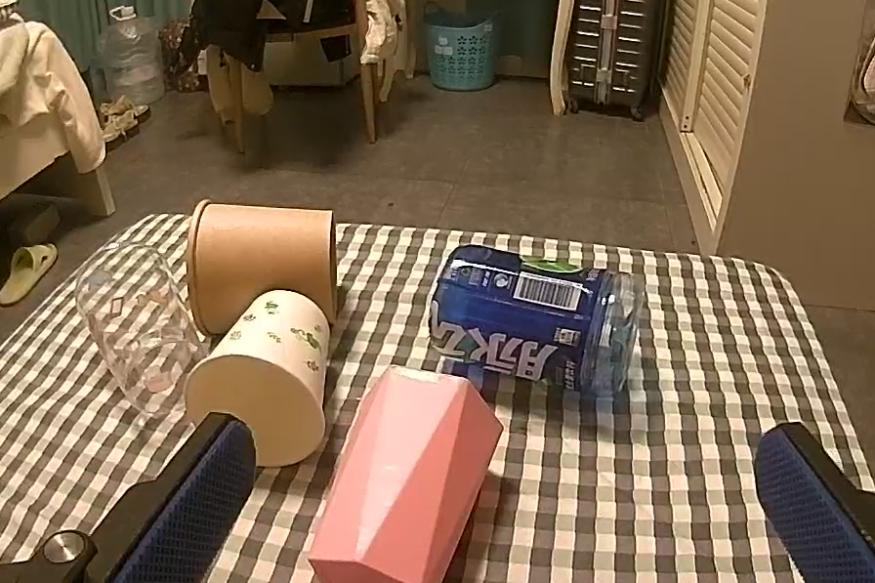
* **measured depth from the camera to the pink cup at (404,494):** 8 inches
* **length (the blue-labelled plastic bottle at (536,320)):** 4 inches
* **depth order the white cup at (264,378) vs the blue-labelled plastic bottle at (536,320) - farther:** the blue-labelled plastic bottle
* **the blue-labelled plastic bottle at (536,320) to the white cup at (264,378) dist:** 5 inches
